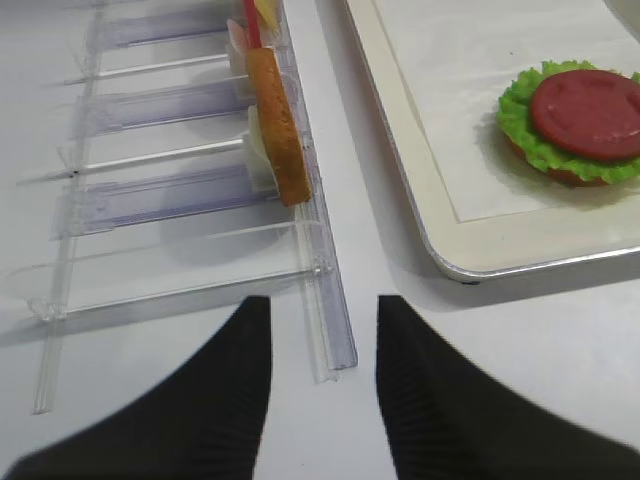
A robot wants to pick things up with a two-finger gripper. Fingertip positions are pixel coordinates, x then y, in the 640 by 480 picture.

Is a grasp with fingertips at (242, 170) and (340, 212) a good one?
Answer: No

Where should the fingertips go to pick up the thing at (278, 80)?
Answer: [[230, 105], [322, 135]]

